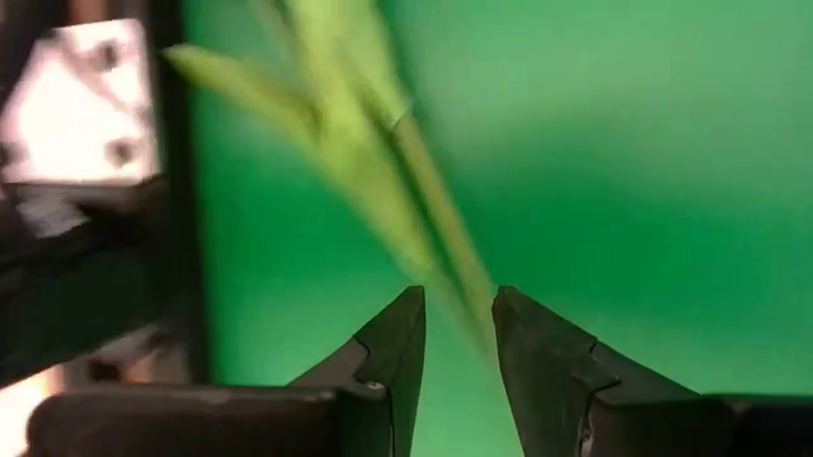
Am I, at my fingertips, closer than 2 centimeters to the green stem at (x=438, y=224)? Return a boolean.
False

